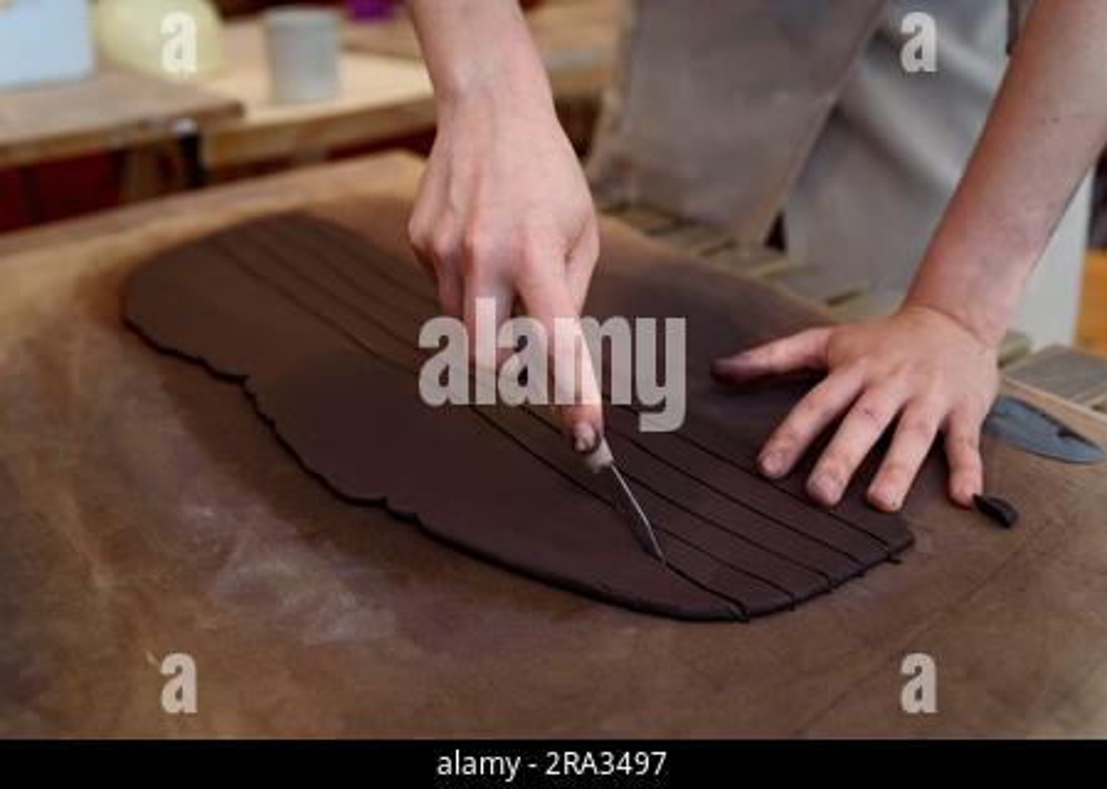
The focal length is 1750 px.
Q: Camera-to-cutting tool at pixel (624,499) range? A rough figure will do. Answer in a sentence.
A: That's 799 millimetres.
